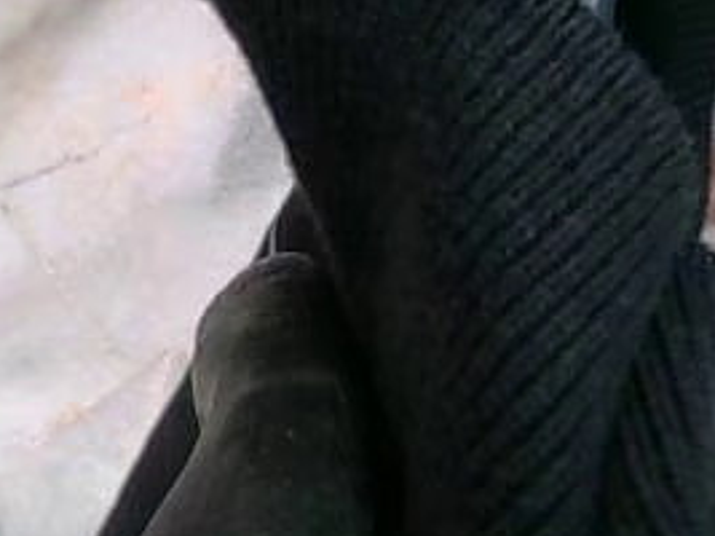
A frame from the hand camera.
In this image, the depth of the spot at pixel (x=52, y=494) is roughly 0.789 m.
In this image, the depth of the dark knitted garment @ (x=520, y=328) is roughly 0.056 m.
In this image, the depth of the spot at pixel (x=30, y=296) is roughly 0.857 m.
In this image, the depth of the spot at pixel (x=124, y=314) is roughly 0.866 m.
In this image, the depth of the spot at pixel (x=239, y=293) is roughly 0.083 m.
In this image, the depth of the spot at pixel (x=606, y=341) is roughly 0.056 m.
